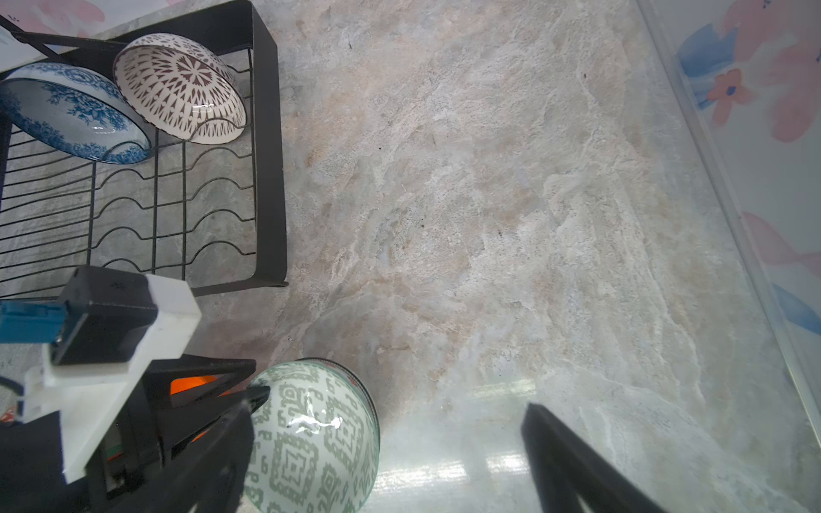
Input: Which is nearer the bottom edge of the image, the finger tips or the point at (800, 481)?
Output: the point at (800, 481)
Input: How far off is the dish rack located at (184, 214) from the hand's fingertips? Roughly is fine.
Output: 37 cm
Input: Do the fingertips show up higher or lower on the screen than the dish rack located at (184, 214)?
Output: lower
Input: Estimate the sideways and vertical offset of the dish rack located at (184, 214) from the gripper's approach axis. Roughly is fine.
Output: left: 24 cm, down: 3 cm
